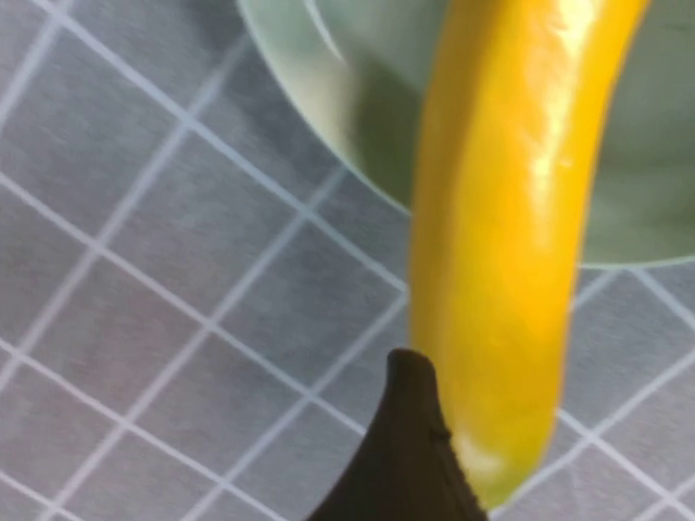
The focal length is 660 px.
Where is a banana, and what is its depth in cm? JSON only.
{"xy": [498, 250], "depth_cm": 12.6}
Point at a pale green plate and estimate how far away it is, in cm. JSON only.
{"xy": [325, 76], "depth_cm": 16.4}
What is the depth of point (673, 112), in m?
0.17
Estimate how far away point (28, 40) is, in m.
0.18
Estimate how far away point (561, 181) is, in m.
0.12
